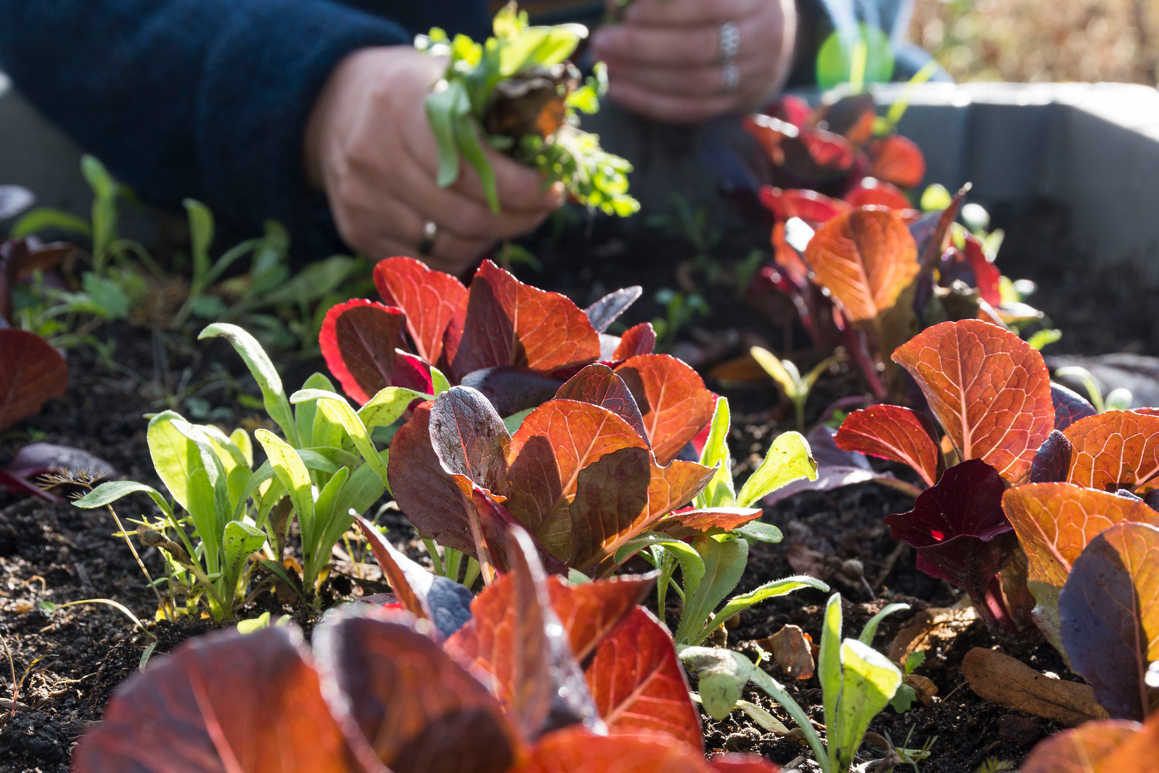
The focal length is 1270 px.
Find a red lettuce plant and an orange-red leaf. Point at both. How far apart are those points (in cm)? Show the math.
Red lettuce plant: at (472, 336), depth ≈ 59.8 cm
Orange-red leaf: at (984, 391), depth ≈ 55.5 cm
Difference in the image plane ≈ 22.9 cm
Depth difference = 59.8 - 55.5 = 4.3 cm
Total distance = sqrt(difference in the image plane^2 + depth difference^2) = sqrt(22.9^2 + 4.3^2) = 23.3 cm
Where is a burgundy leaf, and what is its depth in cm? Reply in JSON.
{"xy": [525, 648], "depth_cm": 37.1}
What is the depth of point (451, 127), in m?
0.841
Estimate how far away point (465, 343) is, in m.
0.601
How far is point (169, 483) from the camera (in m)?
0.581
